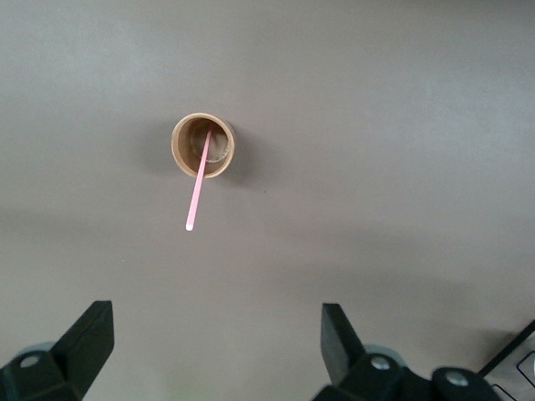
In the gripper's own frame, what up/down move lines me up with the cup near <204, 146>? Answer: 2.8 in up.
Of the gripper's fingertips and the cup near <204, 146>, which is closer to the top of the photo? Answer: The cup near <204, 146>.
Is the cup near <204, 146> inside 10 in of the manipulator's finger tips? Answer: Nope.
